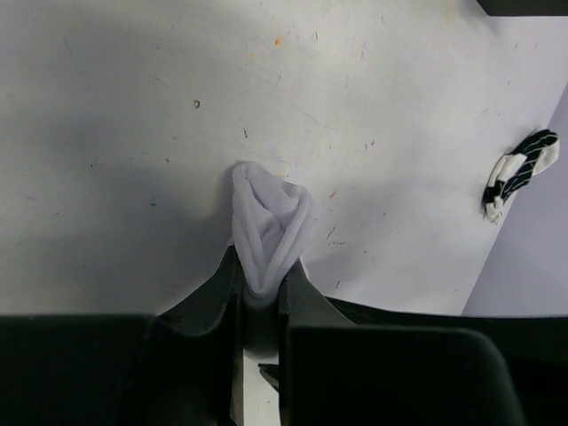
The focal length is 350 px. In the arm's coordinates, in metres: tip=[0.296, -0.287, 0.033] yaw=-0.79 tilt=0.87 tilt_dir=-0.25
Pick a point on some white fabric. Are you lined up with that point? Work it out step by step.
White fabric: at (272, 209)
Spot straight below the gripper: (236, 237)
Offset right in the picture ≈ -0.001 m
Offset up in the picture ≈ 0.025 m
Picture right, in the arm's axes = (cos(yaw), sin(yaw)) = (cos(-0.79), sin(-0.79)) = (0.704, -0.710)
Picture up, in the arm's axes = (-sin(yaw), cos(yaw)) = (0.710, 0.704)
Move = offset right × picture right + offset up × picture up = -0.001 × (0.704, -0.710) + 0.025 × (0.710, 0.704) = (0.017, 0.018) m
Target = tip + move = (0.296, -0.287) + (0.017, 0.018) = (0.313, -0.269) m
Length of the move = √(0.017² + 0.018²) = 0.025 m
Lined up (within 0.02 m)? 0.025 ≥ 0.02, so no
